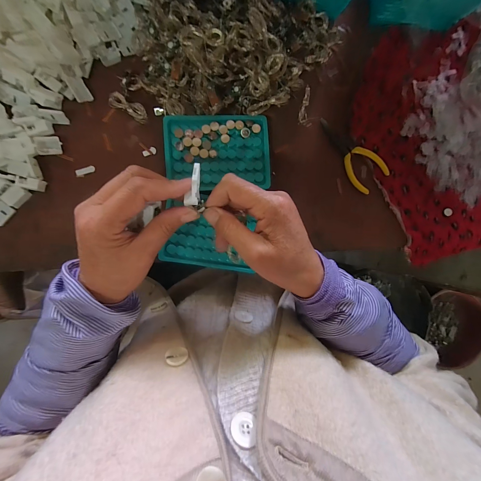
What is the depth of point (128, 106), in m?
0.307
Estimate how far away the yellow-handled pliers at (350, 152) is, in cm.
34.4
